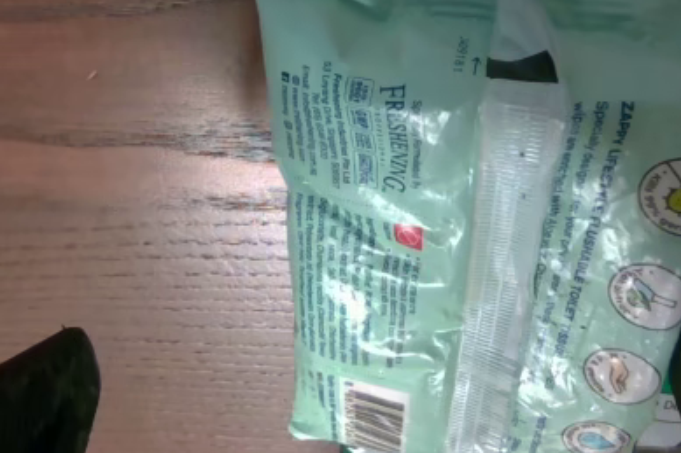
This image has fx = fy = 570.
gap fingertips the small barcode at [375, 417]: 0.04m
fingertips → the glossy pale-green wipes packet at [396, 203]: 0.03m
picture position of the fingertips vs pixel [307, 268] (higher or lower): lower
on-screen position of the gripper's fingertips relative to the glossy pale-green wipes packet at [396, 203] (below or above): below
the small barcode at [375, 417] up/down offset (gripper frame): down 0.04m
